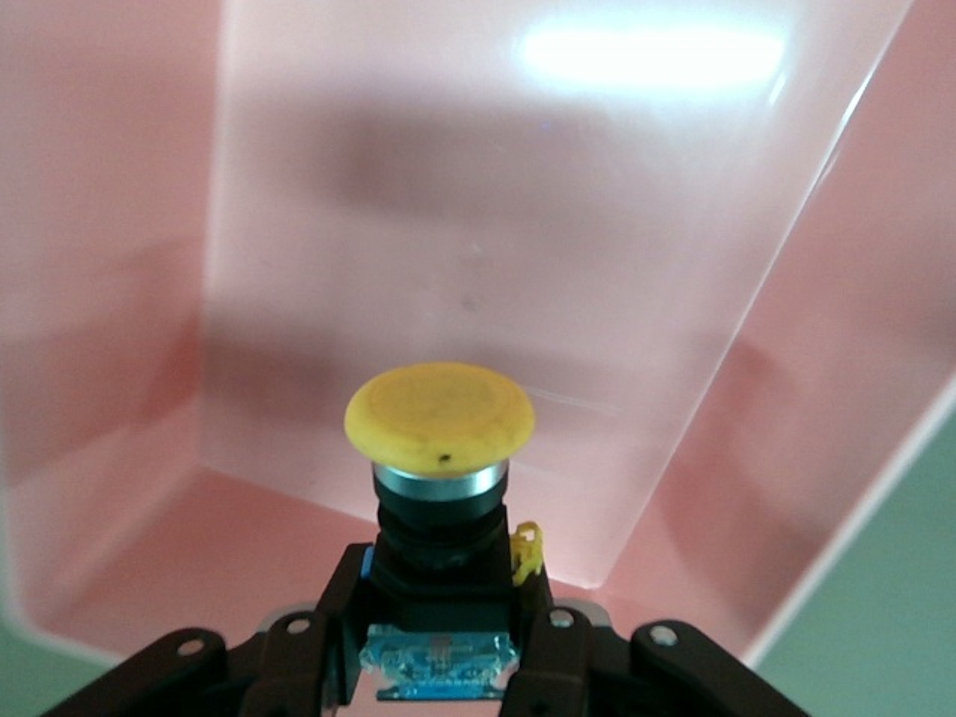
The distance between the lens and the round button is thirteen centimetres.
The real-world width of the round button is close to four centimetres.
